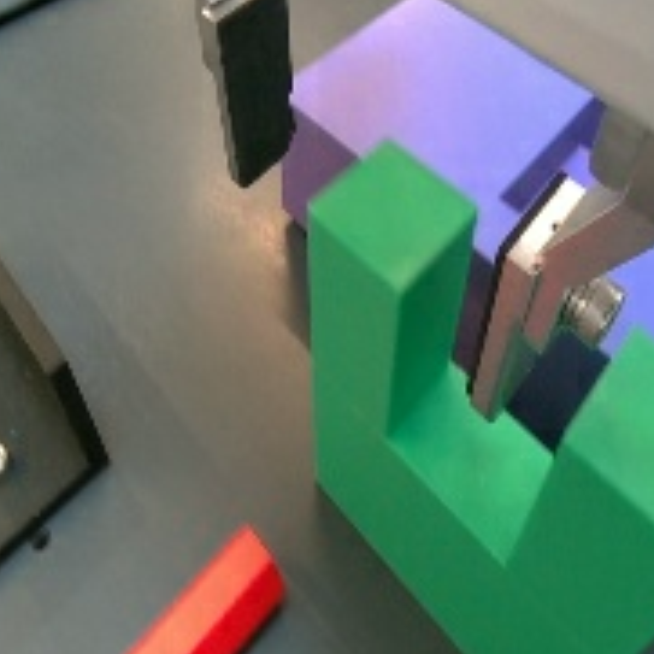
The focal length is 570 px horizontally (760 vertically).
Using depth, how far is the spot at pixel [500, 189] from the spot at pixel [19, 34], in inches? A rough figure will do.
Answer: About 13 inches
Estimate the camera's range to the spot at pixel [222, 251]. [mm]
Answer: About 272 millimeters
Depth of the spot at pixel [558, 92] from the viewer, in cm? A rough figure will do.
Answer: About 24 centimeters
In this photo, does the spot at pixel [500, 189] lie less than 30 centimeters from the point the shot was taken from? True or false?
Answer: True
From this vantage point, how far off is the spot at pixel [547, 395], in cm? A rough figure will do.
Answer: About 20 centimeters
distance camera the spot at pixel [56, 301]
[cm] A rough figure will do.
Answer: About 26 centimeters
